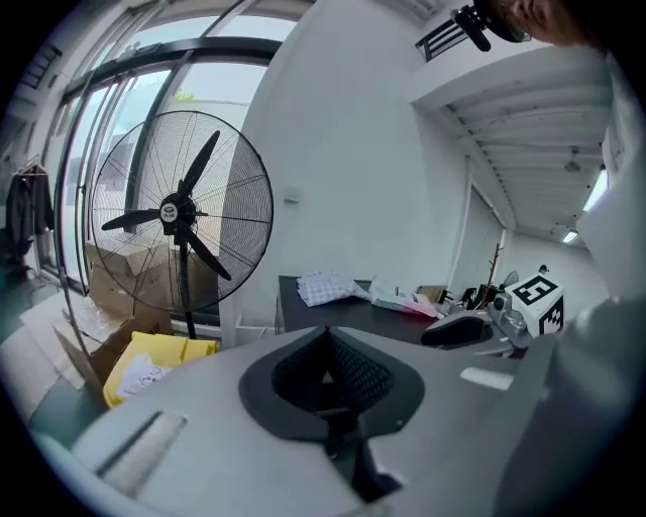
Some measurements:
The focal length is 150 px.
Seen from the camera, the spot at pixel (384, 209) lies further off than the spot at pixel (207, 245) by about 49 centimeters.
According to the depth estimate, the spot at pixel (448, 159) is 115 centimeters from the camera.
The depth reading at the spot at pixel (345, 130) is 80 centimeters.
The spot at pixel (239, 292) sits 83 centimeters from the camera.
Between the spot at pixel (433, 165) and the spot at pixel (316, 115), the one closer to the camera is the spot at pixel (316, 115).
